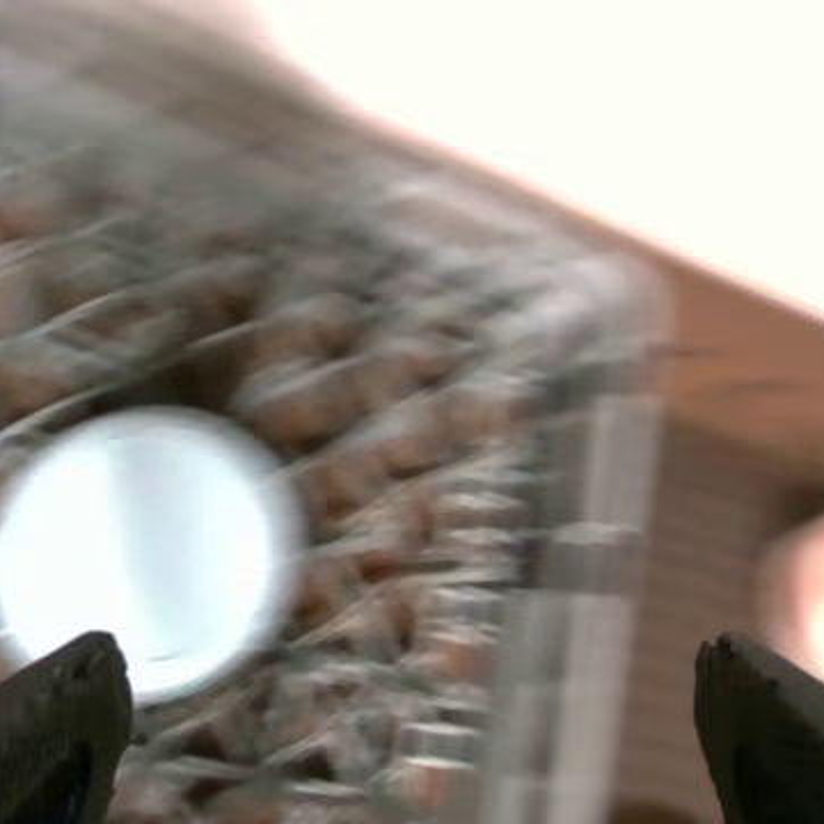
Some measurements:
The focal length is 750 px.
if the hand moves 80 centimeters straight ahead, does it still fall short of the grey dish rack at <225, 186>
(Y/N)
N
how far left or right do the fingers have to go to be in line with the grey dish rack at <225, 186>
9.0 centimeters left, approximately.
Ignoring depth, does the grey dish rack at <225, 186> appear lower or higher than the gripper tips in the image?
The grey dish rack at <225, 186> is higher in the image.
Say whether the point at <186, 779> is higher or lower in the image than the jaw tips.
In the image, the point at <186, 779> appears lower than the jaw tips.
